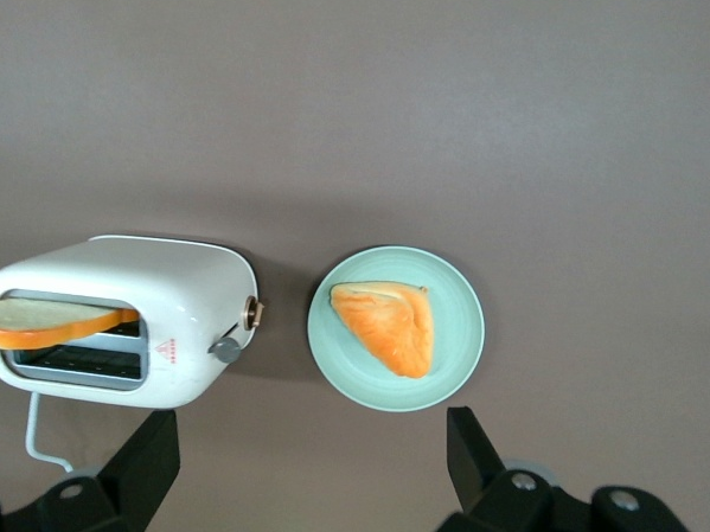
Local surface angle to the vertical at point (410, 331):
53 degrees
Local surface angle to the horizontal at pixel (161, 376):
2 degrees
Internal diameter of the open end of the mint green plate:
19.0 cm
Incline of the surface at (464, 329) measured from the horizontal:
9 degrees
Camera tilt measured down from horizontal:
76 degrees
